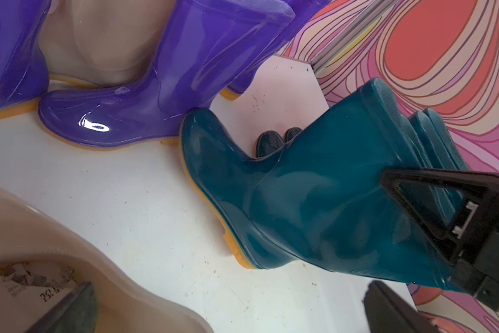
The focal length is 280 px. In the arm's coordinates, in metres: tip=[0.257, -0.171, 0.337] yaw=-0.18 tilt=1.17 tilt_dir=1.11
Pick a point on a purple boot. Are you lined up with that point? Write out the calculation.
Purple boot: pixel (227, 21)
Where the gripper would land if lowered vertically: (155, 316)
Gap right in the picture ≈ 0.037 m
Gap up in the picture ≈ 0.262 m
Picture right, in the arm's axes = (cos(yaw), sin(yaw)) = (cos(-0.18), sin(-0.18)) = (0.984, -0.179)
Picture up, in the arm's axes = (-sin(yaw), cos(yaw)) = (0.179, 0.984)
Move = gap right × picture right + gap up × picture up = 0.037 × (0.984, -0.179) + 0.262 × (0.179, 0.984) = (0.083, 0.251) m
Goal = tip + move = (0.257, -0.171) + (0.083, 0.251) = (0.340, 0.080) m
Length of the move = √(0.083² + 0.251²) = 0.264 m
Lined up (within 0.02 m)? 0.264 ≥ 0.02, so no
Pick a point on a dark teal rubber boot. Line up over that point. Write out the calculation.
Dark teal rubber boot: pixel (302, 203)
Where the gripper would land if lowered vertically: (155, 316)
Gap right in the picture ≈ 0.184 m
Gap up in the picture ≈ 0.120 m
Picture right, in the arm's axes = (cos(yaw), sin(yaw)) = (cos(-0.18), sin(-0.18)) = (0.984, -0.179)
Picture up, in the arm's axes = (-sin(yaw), cos(yaw)) = (0.179, 0.984)
Move = gap right × picture right + gap up × picture up = 0.184 × (0.984, -0.179) + 0.120 × (0.179, 0.984) = (0.203, 0.085) m
Goal = tip + move = (0.257, -0.171) + (0.203, 0.085) = (0.460, -0.086) m
Length of the move = √(0.203² + 0.085²) = 0.220 m
Lined up before the move (within 0.02 m)? 0.220 ≥ 0.02, so no
